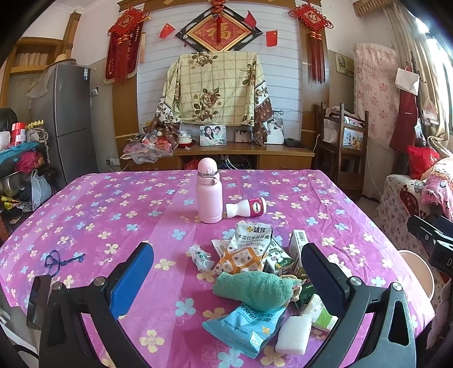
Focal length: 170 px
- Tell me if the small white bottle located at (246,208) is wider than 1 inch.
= Yes
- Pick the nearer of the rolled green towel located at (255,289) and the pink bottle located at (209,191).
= rolled green towel
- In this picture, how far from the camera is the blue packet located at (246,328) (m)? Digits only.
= 0.157
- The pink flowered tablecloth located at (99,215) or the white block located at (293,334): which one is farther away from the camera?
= pink flowered tablecloth
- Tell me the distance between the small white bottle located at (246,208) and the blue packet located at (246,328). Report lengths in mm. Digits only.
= 324
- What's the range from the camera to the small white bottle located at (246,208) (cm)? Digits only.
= 45.7
